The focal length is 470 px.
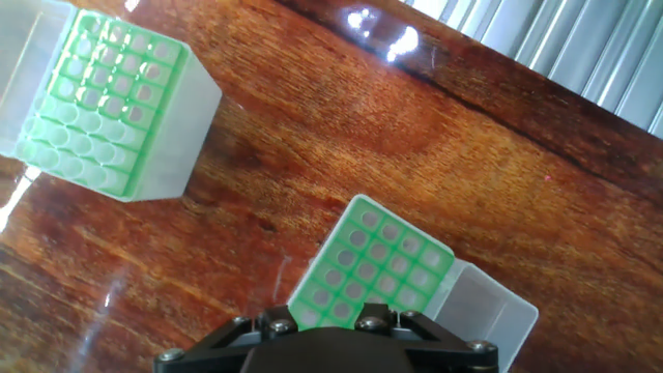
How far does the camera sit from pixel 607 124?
0.485 meters

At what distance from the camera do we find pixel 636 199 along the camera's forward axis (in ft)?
1.580

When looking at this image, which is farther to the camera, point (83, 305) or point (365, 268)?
point (83, 305)

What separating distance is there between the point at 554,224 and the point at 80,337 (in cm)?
48.8

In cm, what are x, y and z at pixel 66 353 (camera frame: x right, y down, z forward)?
(-26.4, 16.9, 46.4)

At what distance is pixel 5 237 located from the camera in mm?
468

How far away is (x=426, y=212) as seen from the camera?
1.563ft

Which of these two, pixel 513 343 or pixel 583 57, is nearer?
pixel 513 343

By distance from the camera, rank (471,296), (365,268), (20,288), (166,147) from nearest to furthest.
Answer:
(365,268) → (166,147) → (471,296) → (20,288)

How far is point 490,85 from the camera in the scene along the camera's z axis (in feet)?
1.589

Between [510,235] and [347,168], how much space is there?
0.179 m

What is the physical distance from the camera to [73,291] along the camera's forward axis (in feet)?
1.533

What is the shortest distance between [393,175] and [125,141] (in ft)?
0.834

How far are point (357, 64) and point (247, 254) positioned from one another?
0.225m

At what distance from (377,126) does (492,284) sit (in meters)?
0.192

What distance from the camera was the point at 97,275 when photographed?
1.535 ft

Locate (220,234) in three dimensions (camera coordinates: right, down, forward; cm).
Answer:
(-11.6, 5.3, 47.2)

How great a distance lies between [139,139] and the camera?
339mm

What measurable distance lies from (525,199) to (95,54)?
1.341 feet

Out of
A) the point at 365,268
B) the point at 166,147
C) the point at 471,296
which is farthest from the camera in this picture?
the point at 471,296

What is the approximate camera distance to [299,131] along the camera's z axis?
0.479 meters

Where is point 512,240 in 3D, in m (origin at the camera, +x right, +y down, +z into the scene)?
(0.181, 0.060, 0.477)

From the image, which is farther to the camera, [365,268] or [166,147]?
[166,147]
